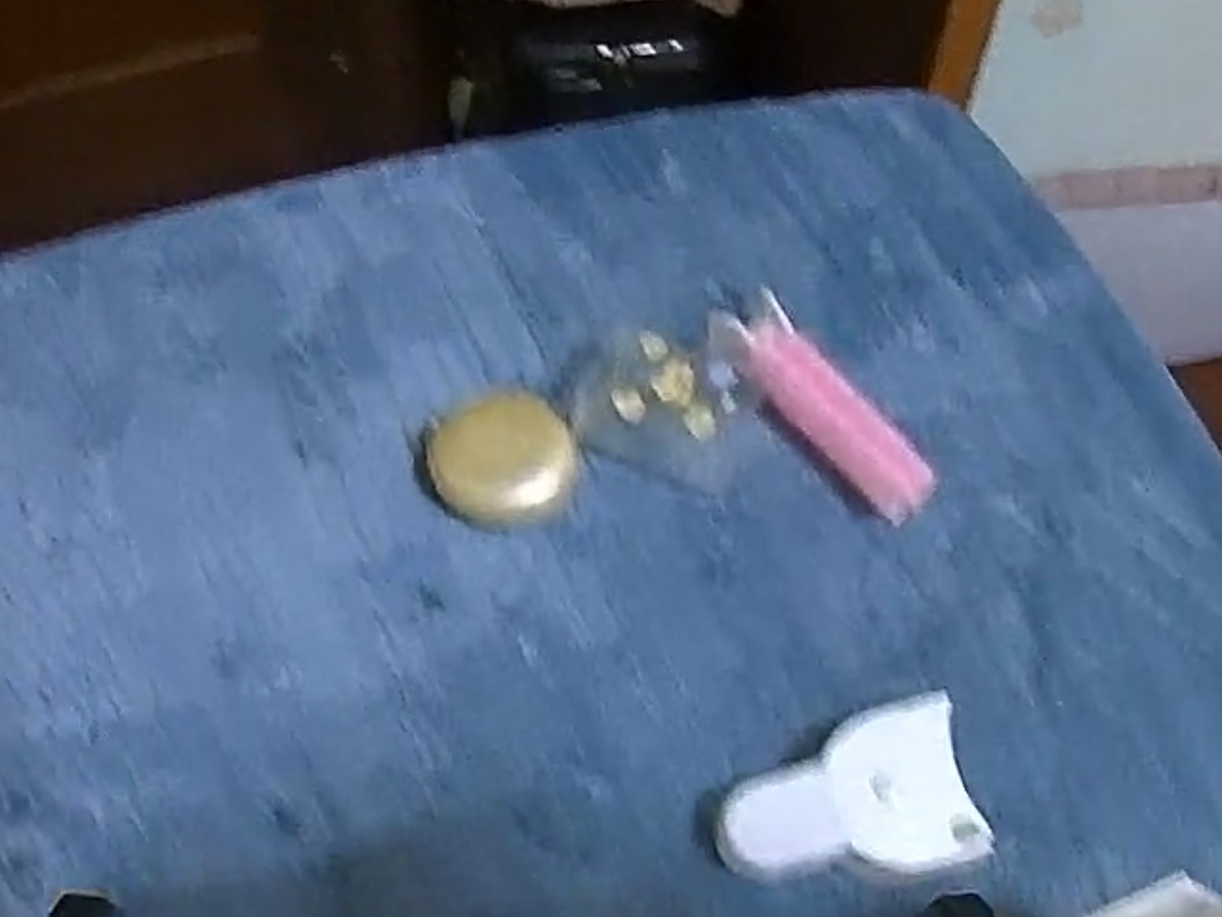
The gold lid seen at <500, 460> width? Roughly is fine.

About 5 centimetres.

So how far away from us is the gold lid seen at <500, 460> in this picture? Roughly is fine.

About 42 centimetres.

